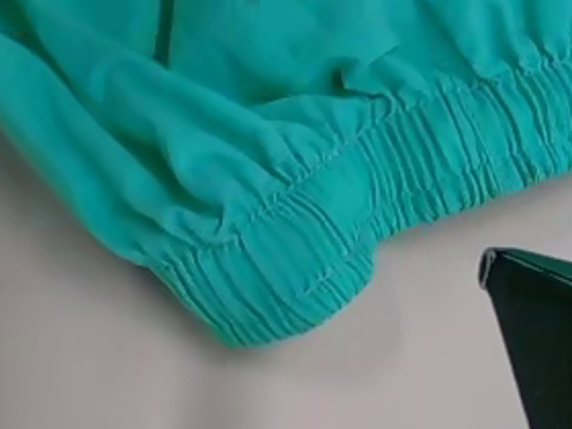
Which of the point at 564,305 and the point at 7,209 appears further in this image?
the point at 7,209

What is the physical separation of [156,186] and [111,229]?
0.01 metres

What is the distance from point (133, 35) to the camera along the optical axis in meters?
0.19

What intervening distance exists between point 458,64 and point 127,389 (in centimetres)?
10.9

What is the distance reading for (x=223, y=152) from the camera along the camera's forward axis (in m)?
0.17

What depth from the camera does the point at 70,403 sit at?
16.8cm

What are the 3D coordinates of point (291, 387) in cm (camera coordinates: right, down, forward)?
(0.1, 3.8, 17.9)

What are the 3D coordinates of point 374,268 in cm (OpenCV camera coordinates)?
(1.9, 1.2, 18.5)

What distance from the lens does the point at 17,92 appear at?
17.5 cm

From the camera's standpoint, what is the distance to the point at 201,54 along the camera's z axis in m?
0.19

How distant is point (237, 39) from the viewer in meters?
0.19

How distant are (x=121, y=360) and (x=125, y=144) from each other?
0.05 metres

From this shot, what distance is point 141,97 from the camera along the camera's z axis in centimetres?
17.7

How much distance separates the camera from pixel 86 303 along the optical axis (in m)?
0.18

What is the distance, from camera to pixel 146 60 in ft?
0.59

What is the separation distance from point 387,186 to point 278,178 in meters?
0.03

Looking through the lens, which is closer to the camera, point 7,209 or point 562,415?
point 562,415

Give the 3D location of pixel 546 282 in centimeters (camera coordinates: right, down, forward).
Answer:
(2.9, 0.8, 9.4)

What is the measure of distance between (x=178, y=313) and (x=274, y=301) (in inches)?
0.90

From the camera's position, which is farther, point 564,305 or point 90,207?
point 90,207

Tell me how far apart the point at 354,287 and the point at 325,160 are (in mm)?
29
